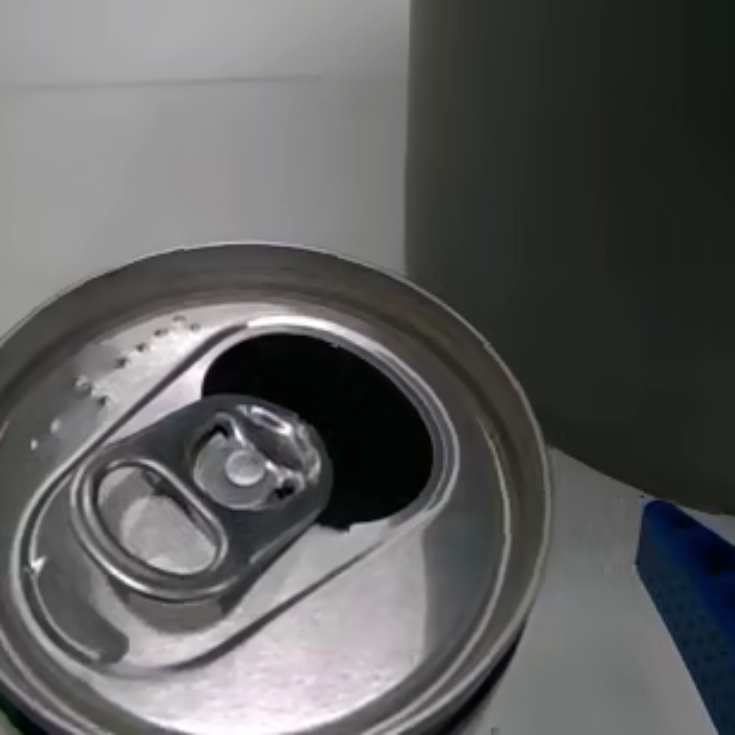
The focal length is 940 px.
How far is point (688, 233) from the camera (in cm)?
15.3
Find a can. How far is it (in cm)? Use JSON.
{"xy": [240, 590], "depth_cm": 7.7}
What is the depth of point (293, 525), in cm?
8.1
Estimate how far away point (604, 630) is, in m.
0.176
